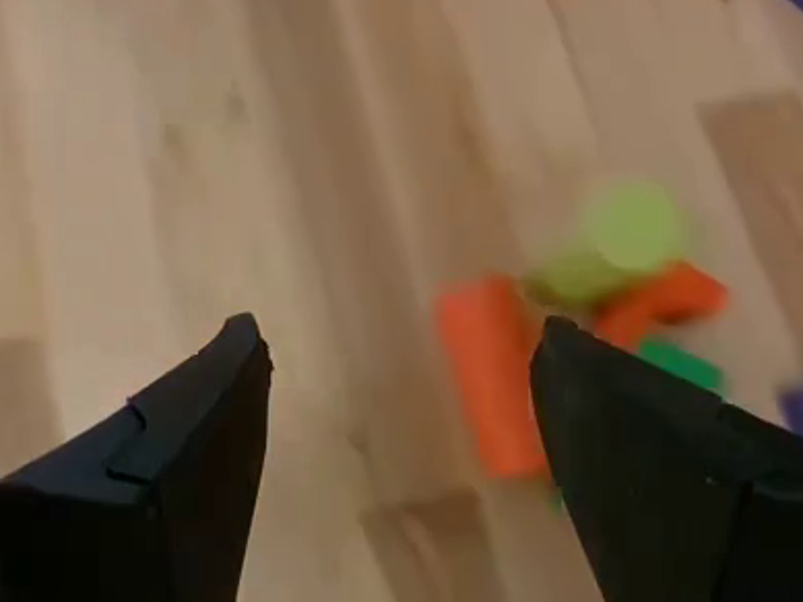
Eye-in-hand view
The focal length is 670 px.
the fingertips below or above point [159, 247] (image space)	Below
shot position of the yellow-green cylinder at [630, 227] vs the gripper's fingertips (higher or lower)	Higher
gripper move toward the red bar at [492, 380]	Right by 3.8 centimetres, down by 5.8 centimetres and forward by 8.5 centimetres
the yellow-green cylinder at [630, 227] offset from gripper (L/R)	Right by 7.4 centimetres
